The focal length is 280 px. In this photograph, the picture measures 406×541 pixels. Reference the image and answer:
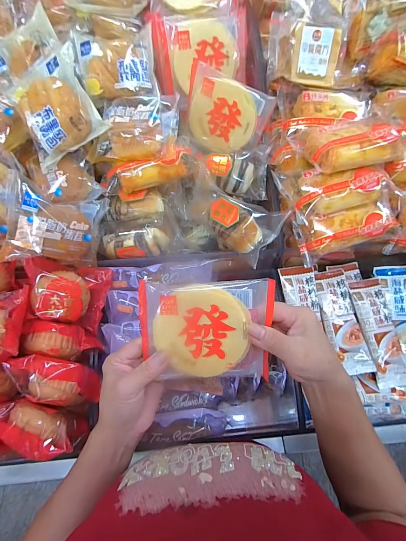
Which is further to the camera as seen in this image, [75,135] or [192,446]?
[75,135]

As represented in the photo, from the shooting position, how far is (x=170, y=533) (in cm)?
23.5

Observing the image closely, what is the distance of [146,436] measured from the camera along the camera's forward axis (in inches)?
15.51

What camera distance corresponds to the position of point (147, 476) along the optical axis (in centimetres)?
27.5

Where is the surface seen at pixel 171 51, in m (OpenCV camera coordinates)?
(-0.049, -0.341, 0.432)

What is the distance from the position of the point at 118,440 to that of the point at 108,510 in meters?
0.060

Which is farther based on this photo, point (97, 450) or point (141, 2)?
point (141, 2)

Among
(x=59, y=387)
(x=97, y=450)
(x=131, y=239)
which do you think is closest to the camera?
(x=97, y=450)

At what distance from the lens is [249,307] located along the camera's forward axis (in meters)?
0.303

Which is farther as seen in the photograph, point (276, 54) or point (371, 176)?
point (276, 54)

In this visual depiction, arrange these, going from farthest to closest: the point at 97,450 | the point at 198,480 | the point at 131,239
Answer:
the point at 131,239 > the point at 97,450 > the point at 198,480

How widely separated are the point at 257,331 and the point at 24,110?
40.7 cm

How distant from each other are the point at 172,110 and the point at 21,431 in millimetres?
461

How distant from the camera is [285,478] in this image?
271 mm

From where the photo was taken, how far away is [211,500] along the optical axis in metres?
0.253

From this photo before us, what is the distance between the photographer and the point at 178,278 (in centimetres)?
43.0

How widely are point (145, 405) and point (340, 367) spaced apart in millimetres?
216

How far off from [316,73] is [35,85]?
0.392 m

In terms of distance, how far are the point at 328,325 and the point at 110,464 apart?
353 millimetres

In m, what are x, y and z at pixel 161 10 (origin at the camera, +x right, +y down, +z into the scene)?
(-0.065, -0.404, 0.430)

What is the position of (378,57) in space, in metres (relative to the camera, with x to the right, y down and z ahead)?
(0.275, -0.334, 0.435)

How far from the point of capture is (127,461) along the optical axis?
31.8 centimetres

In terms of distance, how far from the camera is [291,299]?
447 millimetres
